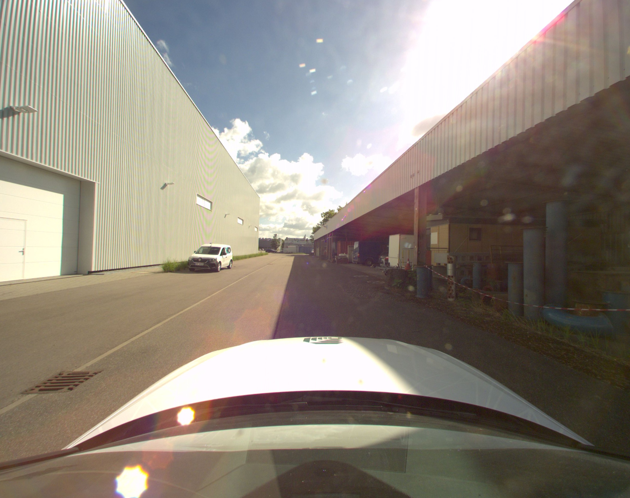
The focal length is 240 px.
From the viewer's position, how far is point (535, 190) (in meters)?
12.8

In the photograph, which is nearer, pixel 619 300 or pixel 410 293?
pixel 619 300

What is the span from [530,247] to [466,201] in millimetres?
13225

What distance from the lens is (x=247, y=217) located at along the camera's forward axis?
46071 millimetres

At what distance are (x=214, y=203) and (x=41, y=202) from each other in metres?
18.6

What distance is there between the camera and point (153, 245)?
52.8 feet

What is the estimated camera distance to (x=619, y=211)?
13888mm

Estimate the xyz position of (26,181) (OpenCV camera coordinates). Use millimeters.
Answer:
(-11224, -2507, 9039)

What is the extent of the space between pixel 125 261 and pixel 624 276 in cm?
1939

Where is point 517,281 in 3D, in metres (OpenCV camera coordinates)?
(4.47, 0.76, 5.32)

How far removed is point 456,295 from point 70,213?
16389 mm

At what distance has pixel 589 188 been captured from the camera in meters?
11.8

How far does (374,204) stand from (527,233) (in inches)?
366

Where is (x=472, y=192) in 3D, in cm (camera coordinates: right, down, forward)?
(912, -321, 1400)

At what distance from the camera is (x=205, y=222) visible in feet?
82.3

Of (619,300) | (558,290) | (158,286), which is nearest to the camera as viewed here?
(619,300)

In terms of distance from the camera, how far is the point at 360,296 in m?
7.61

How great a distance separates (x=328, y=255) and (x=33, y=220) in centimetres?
2891

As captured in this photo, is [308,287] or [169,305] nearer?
[169,305]

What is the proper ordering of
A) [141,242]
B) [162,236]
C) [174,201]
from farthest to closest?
[174,201], [162,236], [141,242]

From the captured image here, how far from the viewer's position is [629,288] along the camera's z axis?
4.44m

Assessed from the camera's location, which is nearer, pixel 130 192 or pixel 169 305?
pixel 169 305

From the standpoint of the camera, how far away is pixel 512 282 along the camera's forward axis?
5.38 m
